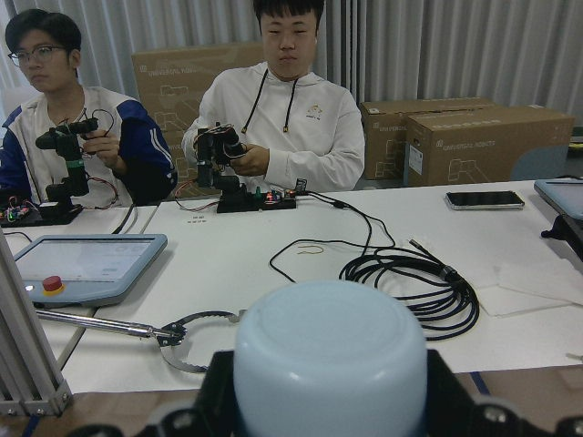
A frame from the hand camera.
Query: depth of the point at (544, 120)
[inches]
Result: 99.5 in
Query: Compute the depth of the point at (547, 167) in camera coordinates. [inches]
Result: 104.5 in
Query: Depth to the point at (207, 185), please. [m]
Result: 1.051 m
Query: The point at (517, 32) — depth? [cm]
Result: 306.6 cm
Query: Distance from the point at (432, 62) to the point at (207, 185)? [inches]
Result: 103.8 in
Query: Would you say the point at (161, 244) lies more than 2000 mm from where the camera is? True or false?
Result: false
